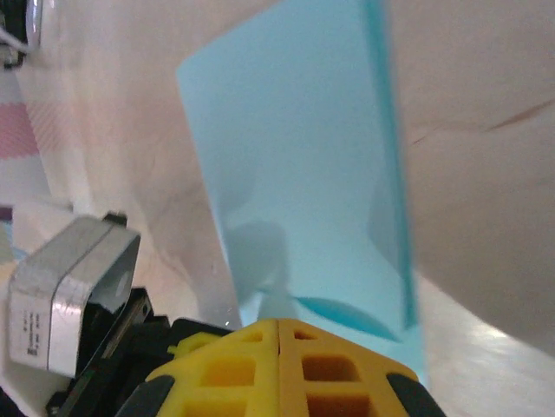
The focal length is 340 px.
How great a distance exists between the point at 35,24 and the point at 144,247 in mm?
260

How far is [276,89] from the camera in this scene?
0.122 metres

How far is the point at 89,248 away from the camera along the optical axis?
0.115 meters

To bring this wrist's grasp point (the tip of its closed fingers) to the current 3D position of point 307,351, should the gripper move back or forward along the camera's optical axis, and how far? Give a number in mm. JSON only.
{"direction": "back", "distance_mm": 20}

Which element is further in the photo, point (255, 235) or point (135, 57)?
point (135, 57)

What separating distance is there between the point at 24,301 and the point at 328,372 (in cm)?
9.7

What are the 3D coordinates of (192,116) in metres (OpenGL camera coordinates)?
(-0.040, 0.046, -0.169)

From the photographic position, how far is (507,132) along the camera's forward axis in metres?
0.074

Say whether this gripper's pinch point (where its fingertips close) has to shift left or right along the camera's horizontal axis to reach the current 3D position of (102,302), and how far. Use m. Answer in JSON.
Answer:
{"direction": "left", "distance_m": 0.063}

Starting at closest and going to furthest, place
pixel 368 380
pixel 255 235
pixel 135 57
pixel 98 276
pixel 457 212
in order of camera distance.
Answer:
1. pixel 368 380
2. pixel 457 212
3. pixel 98 276
4. pixel 255 235
5. pixel 135 57

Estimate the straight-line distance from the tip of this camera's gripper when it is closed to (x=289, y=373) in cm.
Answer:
2.9

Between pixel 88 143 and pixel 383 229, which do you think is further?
pixel 88 143

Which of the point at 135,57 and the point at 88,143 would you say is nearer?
the point at 135,57

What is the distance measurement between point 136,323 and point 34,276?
0.087 meters

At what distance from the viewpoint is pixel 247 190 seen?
5.94 inches

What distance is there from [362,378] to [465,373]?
5.4cm

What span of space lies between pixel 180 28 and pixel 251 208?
0.090 meters

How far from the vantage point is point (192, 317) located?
9.42 inches

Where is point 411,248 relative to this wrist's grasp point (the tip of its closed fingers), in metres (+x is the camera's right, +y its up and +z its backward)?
(0.038, 0.024, -0.006)

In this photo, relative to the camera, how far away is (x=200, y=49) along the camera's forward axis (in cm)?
15.0

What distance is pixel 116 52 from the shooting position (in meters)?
0.219

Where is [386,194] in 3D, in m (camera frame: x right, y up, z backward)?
(0.033, 0.005, -0.100)

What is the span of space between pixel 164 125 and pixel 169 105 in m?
0.015

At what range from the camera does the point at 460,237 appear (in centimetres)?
8.7

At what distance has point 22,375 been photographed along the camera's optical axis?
0.124 metres

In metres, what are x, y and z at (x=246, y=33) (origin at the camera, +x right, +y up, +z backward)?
(-0.010, 0.065, -0.126)

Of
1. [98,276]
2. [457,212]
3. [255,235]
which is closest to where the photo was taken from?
[457,212]
